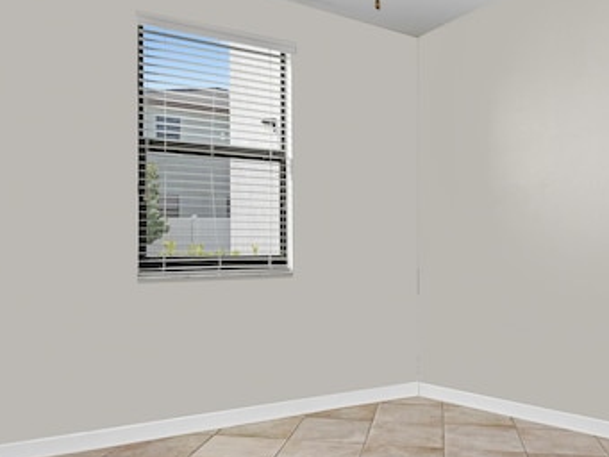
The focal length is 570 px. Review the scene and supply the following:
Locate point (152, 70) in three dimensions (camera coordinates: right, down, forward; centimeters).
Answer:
(-78, -83, 314)

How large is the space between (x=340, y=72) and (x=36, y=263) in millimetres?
2062

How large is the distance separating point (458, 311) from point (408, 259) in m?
0.50

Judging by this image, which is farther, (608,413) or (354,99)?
(354,99)

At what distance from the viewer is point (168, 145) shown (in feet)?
10.4

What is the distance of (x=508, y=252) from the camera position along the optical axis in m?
3.34

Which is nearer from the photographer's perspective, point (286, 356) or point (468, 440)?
point (468, 440)

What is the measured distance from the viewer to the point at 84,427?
285 centimetres

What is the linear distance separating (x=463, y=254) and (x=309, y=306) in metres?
1.04

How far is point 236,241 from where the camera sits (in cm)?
336

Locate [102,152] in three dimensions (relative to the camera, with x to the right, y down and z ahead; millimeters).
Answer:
(-978, -369, 2940)

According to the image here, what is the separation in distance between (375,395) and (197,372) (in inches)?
48.0

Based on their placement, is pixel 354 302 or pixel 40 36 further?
pixel 354 302

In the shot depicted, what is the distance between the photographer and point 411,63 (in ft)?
12.9

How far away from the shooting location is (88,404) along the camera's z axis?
9.41 ft

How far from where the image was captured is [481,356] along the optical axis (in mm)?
3454

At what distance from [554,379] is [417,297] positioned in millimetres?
1091

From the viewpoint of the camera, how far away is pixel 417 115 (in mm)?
3933

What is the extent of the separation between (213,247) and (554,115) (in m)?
2.06

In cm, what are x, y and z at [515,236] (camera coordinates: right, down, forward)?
(126, 5, 330)

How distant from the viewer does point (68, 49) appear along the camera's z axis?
2.87m
